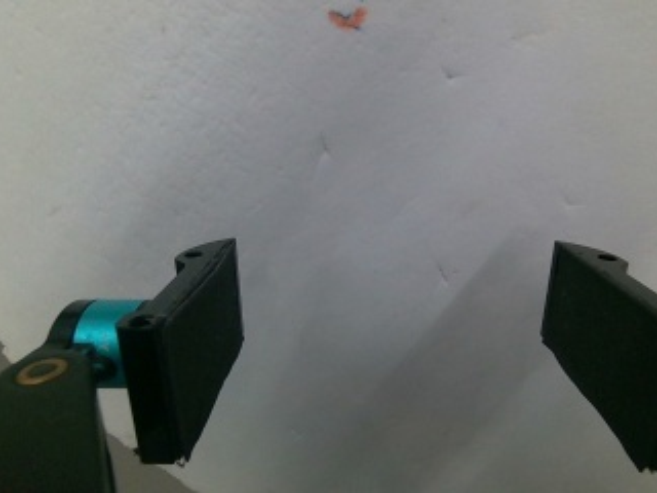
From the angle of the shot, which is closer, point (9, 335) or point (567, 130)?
point (567, 130)

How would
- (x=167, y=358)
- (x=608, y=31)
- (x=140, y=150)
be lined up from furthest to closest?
(x=140, y=150) > (x=608, y=31) > (x=167, y=358)

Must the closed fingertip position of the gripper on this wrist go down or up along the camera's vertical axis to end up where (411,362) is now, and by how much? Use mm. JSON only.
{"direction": "down", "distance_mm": 23}

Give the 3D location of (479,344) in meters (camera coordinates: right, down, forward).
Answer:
(0.039, 0.025, 0.114)

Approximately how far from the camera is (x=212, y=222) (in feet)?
0.40

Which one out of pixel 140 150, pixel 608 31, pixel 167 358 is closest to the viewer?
pixel 167 358

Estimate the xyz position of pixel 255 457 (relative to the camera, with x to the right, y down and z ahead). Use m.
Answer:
(-0.021, 0.060, 0.128)

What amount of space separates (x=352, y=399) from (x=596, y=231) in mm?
77

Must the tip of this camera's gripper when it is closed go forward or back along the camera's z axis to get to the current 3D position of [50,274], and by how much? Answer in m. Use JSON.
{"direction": "forward", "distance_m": 0.019}

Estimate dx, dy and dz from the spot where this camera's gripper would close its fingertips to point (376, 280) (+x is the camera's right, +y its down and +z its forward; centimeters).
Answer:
(-0.2, 0.1, 0.4)

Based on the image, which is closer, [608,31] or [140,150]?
[608,31]

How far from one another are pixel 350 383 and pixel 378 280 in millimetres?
30

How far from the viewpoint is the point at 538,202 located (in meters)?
0.11

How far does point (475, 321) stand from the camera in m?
0.11

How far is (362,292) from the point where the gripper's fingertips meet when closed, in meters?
0.009

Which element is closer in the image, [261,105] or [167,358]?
[167,358]

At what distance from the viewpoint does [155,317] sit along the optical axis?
69 mm

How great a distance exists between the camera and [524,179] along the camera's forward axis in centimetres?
10.8

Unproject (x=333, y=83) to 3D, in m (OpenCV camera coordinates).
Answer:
(0.001, -0.041, 0.112)

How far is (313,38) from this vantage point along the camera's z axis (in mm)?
112

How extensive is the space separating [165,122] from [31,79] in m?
0.04

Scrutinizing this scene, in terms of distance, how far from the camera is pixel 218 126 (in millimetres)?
119

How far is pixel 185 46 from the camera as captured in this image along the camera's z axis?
0.385 feet

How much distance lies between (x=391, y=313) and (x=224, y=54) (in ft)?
0.26

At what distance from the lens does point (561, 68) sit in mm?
104

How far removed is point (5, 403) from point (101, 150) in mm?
82
